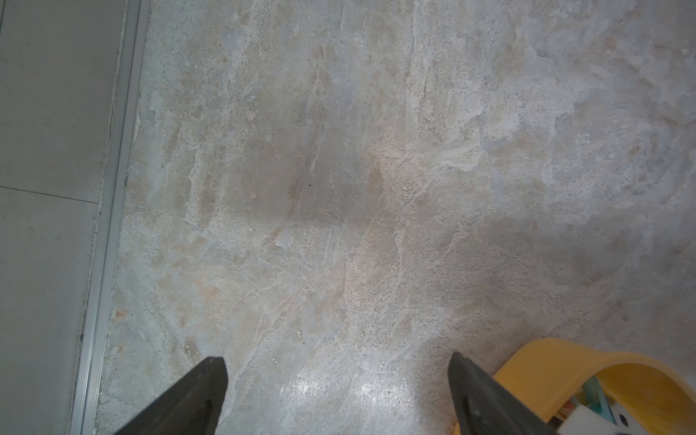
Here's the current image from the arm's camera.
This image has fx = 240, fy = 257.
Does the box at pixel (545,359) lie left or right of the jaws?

Right.

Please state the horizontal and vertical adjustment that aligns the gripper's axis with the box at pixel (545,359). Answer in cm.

15.1 centimetres to the right; 7.4 centimetres down.

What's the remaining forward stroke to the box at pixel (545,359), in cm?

5.5 centimetres.

